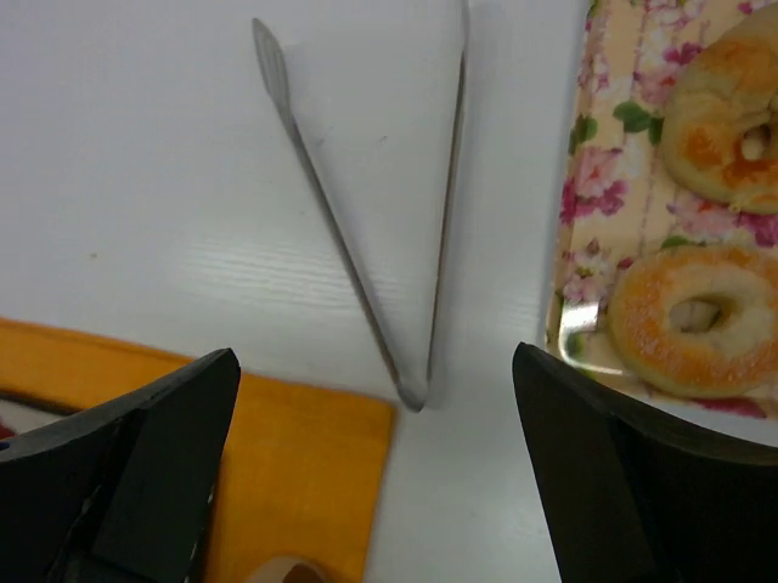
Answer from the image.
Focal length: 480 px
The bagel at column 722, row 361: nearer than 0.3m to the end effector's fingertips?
Yep.
